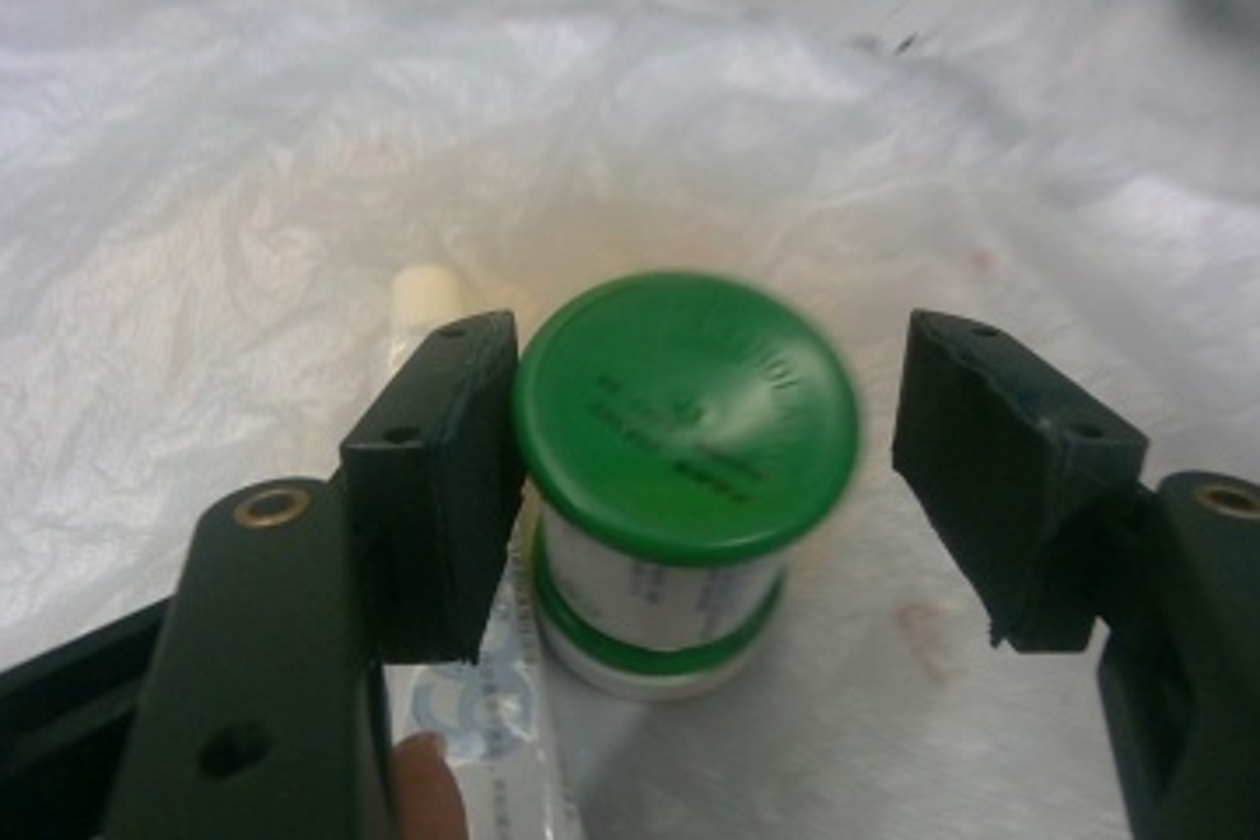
Prompt: How much jaw opening does the green lid at (684, 407) require? Answer in millimeters. Reply in plain English.
Response: 37 mm

Prompt: camera to the green lid at (684, 407) distance pls
Answer in millimeters. Reply in plain English.
Response: Around 84 mm.

